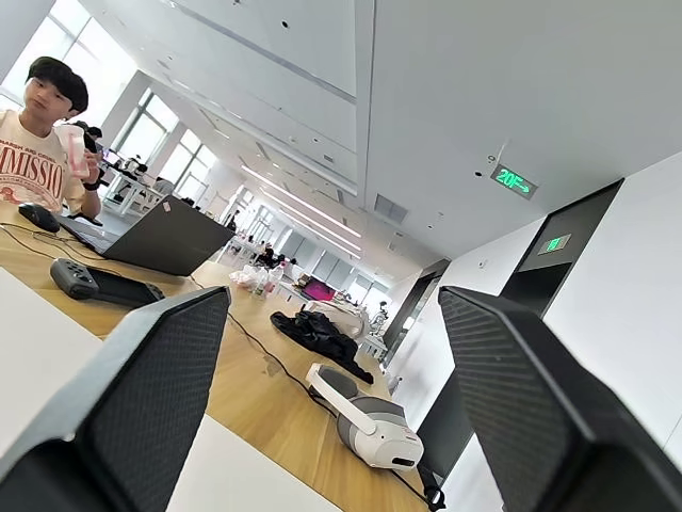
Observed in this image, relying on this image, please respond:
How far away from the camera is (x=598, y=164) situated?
6.890 feet

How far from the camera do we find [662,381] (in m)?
1.075

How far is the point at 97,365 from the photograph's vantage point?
0.060m

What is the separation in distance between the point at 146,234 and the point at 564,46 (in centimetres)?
204.9

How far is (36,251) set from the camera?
61.8cm

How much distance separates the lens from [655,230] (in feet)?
5.012

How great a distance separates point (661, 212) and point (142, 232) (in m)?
2.219

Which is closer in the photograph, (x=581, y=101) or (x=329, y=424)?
(x=329, y=424)

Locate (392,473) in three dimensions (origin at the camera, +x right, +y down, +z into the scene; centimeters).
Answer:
(10.2, 37.2, 61.2)

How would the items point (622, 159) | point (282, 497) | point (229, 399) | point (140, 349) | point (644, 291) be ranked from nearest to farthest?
point (140, 349) < point (282, 497) < point (229, 399) < point (644, 291) < point (622, 159)

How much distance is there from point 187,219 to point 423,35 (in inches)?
74.33

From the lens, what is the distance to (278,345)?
3.220 ft

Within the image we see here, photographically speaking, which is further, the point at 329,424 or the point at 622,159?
the point at 622,159

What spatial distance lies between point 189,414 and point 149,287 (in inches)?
27.60

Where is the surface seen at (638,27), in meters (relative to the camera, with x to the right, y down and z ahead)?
(1.285, -1.062, 1.333)

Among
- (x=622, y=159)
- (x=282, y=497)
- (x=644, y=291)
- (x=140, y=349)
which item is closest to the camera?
(x=140, y=349)

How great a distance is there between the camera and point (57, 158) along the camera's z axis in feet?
3.937

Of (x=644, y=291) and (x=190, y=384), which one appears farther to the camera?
(x=644, y=291)

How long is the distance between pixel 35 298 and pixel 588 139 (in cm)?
262.4

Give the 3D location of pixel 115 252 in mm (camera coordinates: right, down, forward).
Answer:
(-578, -61, 841)

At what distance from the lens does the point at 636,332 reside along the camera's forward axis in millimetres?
1294

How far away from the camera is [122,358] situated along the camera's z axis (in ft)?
0.200

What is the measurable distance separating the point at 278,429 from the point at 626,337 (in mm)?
1510
